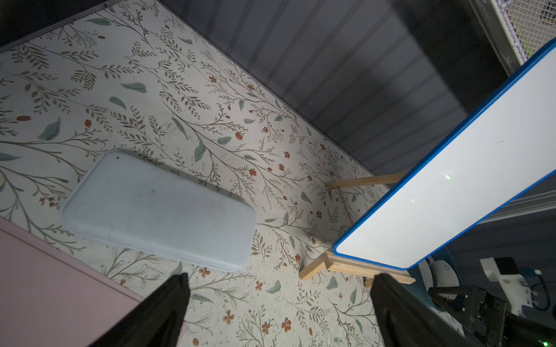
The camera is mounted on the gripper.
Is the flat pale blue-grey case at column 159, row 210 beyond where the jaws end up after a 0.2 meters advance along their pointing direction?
No.
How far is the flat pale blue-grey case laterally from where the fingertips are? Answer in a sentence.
Measured sideways from the fingers, the position of the flat pale blue-grey case is 0.137 meters left.
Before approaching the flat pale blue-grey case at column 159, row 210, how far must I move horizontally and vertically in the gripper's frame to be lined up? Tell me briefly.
Move 0.137 meters left and 0.051 meters down.
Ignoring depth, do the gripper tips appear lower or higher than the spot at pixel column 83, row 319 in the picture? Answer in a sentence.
In the picture, the gripper tips appear higher than the spot at pixel column 83, row 319.
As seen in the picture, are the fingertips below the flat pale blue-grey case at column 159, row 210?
Yes.
